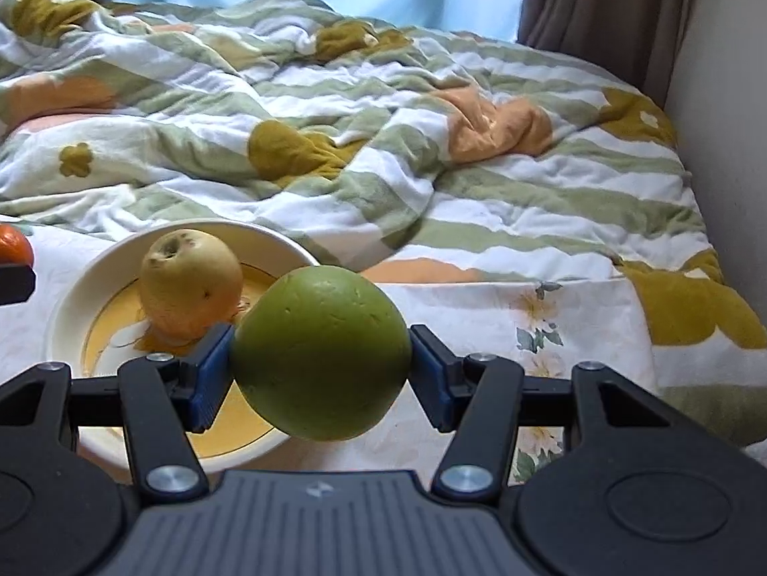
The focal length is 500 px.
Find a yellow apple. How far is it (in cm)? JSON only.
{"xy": [189, 276], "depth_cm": 29.8}
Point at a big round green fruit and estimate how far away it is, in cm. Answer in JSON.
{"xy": [319, 355], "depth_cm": 11.2}
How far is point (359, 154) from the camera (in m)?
0.711
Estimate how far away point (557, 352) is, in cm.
31.6
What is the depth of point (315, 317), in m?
0.115
